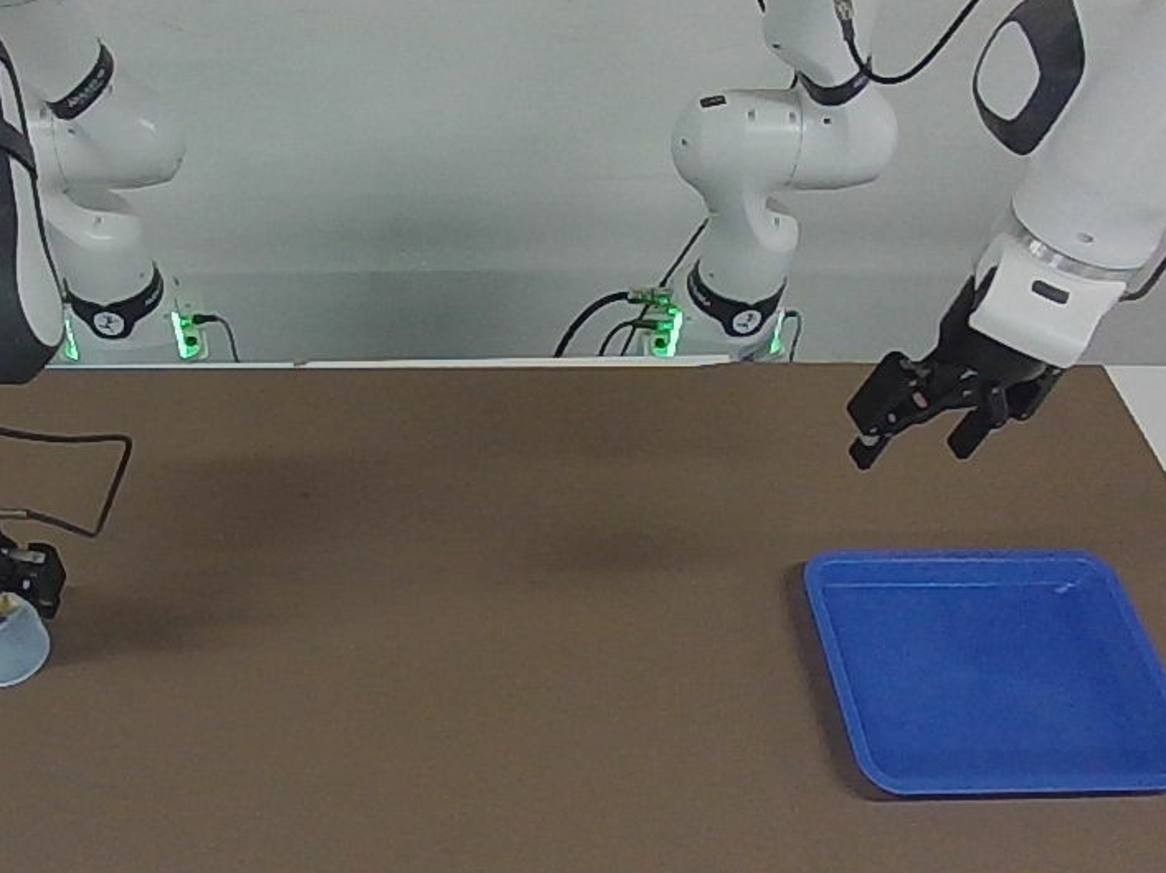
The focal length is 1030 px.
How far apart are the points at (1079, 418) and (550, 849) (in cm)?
83.8
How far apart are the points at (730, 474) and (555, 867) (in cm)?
49.9
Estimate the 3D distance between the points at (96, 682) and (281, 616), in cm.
18.7
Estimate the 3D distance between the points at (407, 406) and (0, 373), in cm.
58.0
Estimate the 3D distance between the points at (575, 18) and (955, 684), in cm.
112.6
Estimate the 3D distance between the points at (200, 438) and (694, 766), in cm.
64.5
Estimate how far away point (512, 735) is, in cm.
96.4
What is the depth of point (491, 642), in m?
1.021
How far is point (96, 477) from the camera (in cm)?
113.5
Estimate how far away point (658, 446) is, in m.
1.174
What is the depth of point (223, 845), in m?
0.897
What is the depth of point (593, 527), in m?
1.107
